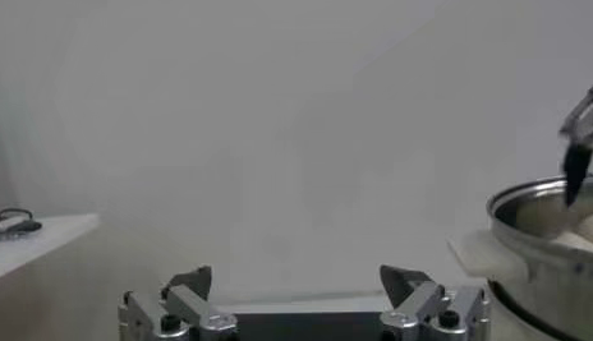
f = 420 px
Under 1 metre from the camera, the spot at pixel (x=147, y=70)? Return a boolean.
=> True
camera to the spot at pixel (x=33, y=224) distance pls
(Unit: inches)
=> 23 inches.
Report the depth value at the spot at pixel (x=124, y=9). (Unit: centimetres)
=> 72 centimetres.
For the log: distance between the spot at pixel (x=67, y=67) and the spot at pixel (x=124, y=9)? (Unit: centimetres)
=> 15 centimetres.
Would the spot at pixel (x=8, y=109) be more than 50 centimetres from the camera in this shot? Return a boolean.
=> True
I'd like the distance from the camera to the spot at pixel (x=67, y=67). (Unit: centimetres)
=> 74 centimetres.
